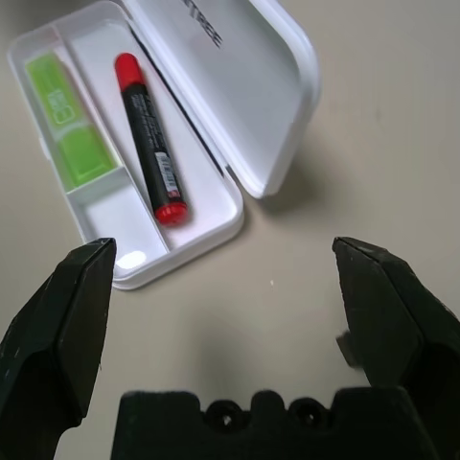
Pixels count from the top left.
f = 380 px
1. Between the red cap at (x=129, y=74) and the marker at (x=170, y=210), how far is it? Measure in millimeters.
About 98 mm, straight-line.
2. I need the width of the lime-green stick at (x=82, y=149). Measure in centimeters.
About 2 cm.
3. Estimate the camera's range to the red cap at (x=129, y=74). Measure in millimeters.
236 mm from the camera.
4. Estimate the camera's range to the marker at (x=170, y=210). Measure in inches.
Around 8 in.
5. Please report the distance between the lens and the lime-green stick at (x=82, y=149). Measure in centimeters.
Roughly 22 cm from the viewpoint.
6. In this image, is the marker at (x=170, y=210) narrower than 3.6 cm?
Yes.
